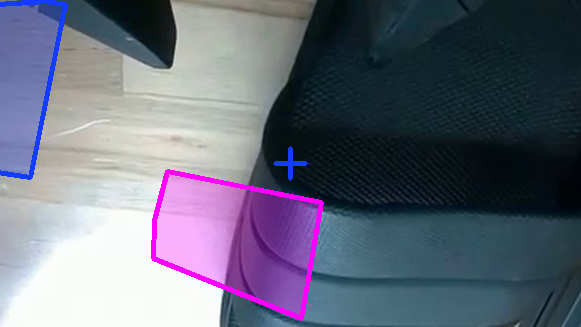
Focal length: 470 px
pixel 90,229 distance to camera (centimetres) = 17.7
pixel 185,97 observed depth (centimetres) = 15.1
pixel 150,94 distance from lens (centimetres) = 15.0
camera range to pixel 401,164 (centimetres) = 12.1
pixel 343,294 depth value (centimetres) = 12.8
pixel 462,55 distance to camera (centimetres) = 11.6
